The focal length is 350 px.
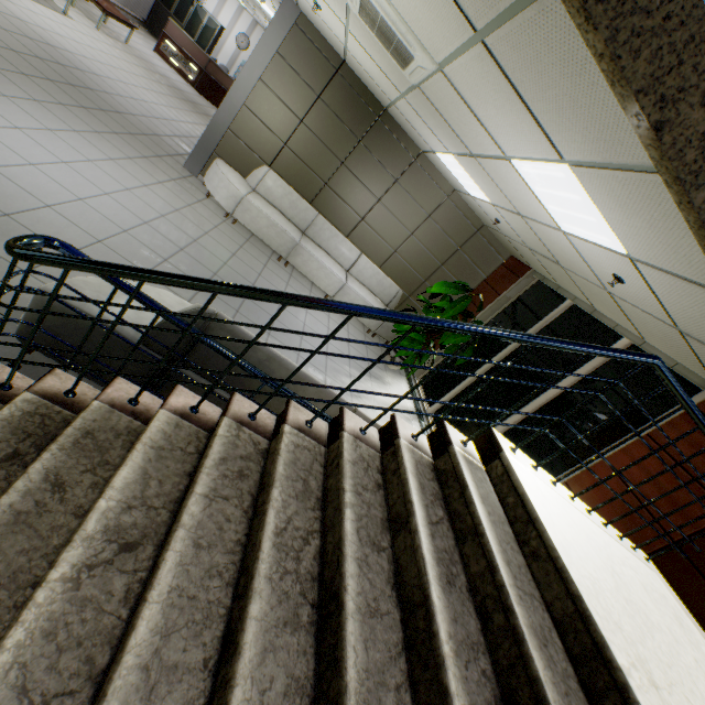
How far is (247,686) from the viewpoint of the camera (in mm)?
1062

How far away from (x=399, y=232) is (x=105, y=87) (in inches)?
247

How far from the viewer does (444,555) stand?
161 cm

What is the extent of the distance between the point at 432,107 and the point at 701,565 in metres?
5.13

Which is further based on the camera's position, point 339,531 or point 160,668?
point 339,531

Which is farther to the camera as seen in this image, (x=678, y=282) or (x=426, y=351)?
(x=678, y=282)

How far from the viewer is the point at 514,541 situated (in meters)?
1.83

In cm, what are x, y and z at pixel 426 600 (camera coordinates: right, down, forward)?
(29, 96, 136)

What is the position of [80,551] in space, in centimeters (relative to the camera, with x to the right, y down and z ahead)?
(-99, 72, 128)

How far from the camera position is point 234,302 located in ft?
15.4

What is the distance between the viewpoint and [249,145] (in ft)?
21.9

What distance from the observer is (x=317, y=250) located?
279 inches

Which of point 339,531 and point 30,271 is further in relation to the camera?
point 30,271

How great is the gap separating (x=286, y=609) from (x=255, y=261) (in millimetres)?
5628

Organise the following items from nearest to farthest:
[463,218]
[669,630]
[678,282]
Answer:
[669,630] → [678,282] → [463,218]

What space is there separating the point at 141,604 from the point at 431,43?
3.84m

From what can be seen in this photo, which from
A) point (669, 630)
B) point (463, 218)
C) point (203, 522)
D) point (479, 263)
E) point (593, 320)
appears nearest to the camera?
point (203, 522)

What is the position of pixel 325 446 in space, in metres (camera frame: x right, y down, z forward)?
(-0.16, 0.57, 2.14)

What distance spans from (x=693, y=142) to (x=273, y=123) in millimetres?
6674

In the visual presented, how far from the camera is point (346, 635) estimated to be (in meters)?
1.21

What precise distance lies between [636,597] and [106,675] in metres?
2.64

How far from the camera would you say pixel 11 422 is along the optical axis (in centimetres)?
171

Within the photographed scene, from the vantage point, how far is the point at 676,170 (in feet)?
5.04
